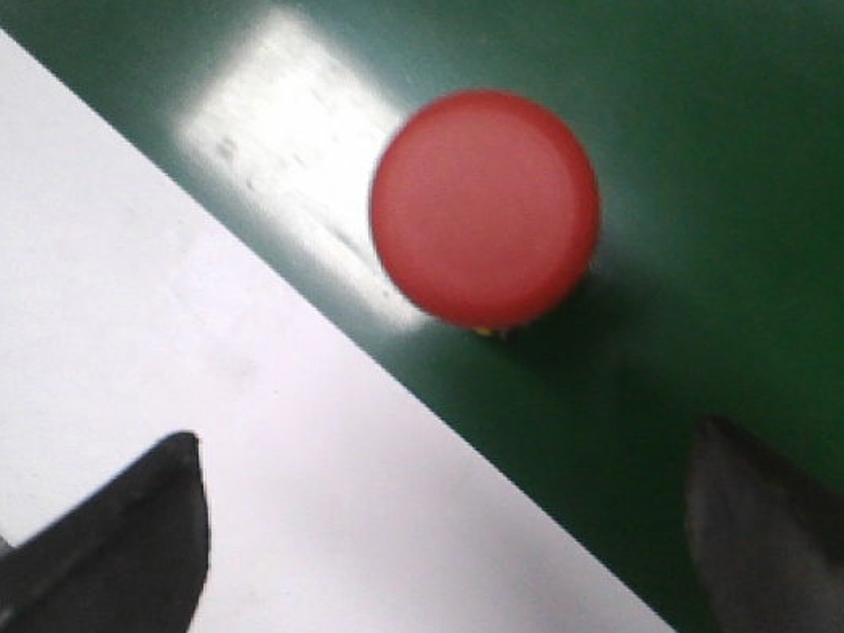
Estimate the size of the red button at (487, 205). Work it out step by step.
True size ≈ 2.9 cm
Endpoints: (434, 312), (537, 106)
Size in the image = √((537 - 434)² + (312 - 106)²) = 230 px
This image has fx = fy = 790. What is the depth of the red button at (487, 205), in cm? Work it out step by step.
Depth = focal length · true size / size in the image = 790 · 2.9 / 230 = 10.0 cm
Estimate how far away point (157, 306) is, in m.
0.283
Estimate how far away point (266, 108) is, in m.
0.210
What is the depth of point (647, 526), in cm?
19.5
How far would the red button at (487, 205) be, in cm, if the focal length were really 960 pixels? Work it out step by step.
Depth = focal length · true size / size in the image = 960 · 2.9 / 230 = 12.1 cm
